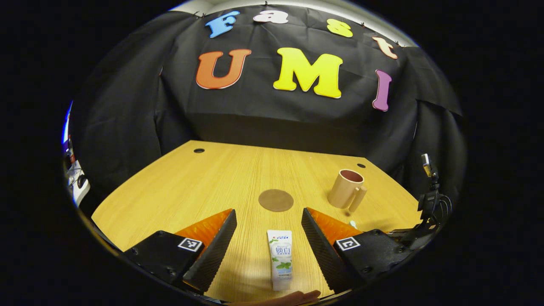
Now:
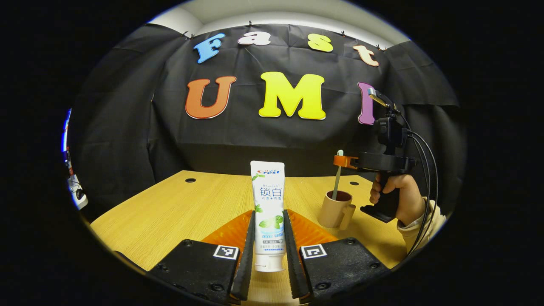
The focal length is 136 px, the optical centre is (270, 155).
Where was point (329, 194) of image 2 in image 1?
[342, 172]
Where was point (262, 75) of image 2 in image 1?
[279, 50]
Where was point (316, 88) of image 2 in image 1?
[334, 68]
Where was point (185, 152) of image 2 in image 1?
[194, 122]
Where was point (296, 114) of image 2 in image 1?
[312, 89]
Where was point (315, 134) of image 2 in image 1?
[329, 111]
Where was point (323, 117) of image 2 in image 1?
[338, 96]
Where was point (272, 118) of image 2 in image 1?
[287, 91]
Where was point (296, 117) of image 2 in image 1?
[312, 93]
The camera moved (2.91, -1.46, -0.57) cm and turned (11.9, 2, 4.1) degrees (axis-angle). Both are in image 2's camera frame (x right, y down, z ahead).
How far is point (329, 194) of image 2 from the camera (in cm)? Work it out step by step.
Same point in image 1: (342, 172)
Lens distortion: too large to triangulate
Depth by eye ≈ 33.4 cm
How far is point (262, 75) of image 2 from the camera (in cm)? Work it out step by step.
Same point in image 1: (279, 50)
Lens distortion: too large to triangulate
Depth by eye ≈ 60.4 cm
